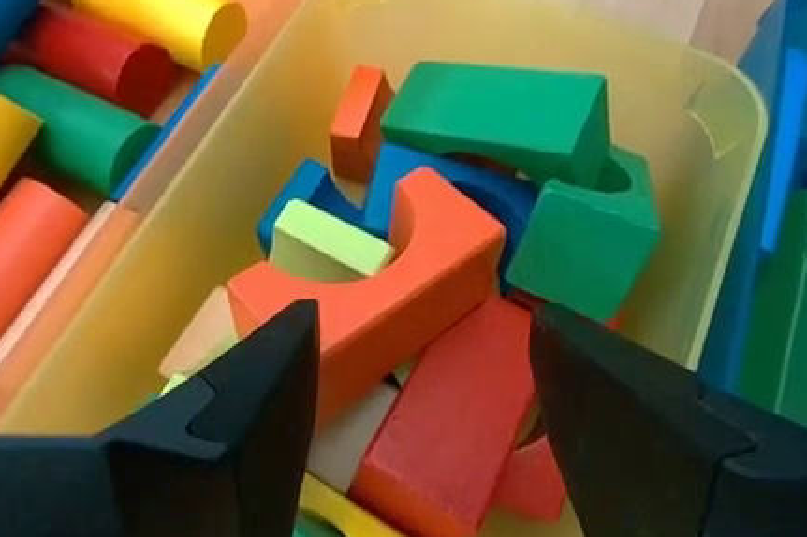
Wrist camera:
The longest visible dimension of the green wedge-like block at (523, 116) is 2.5 inches.
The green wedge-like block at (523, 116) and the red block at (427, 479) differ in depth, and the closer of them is the red block.
